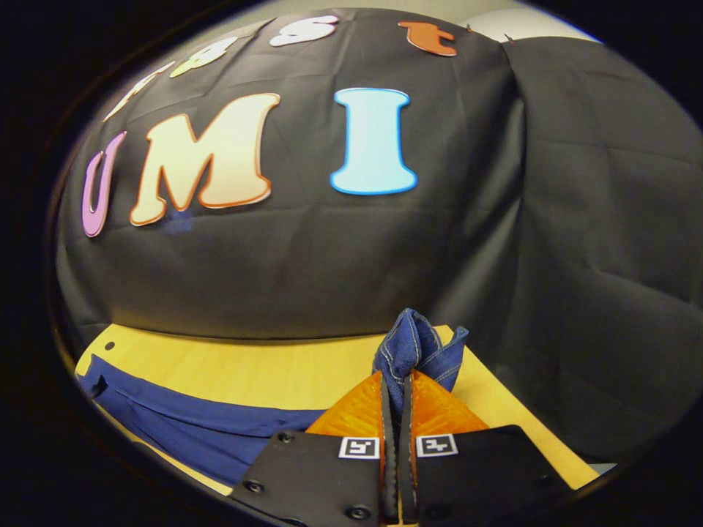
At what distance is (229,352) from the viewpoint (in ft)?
1.356

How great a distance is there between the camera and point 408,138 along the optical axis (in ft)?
1.234

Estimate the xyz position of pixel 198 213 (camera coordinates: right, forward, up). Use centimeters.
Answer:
(-28.1, 34.9, 10.1)

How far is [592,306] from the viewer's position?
0.323 metres

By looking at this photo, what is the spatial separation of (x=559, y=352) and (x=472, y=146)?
2.114ft

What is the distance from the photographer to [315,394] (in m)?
0.321

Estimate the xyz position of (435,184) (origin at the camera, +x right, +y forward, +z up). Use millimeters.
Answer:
(157, 413, 177)

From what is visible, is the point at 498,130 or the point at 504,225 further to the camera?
the point at 504,225

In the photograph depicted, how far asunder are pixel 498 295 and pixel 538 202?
0.320 metres

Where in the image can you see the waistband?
[417, 350]

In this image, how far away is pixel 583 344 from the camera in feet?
1.096

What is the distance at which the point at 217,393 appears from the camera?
0.946ft

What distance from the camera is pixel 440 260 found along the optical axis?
49.7cm

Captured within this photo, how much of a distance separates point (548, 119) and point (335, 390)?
876 mm

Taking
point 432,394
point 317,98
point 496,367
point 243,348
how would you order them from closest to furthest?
point 432,394 → point 317,98 → point 243,348 → point 496,367

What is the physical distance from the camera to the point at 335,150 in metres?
0.374

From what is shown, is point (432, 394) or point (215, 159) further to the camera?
point (215, 159)

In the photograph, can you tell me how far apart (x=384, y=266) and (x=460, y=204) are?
0.718ft
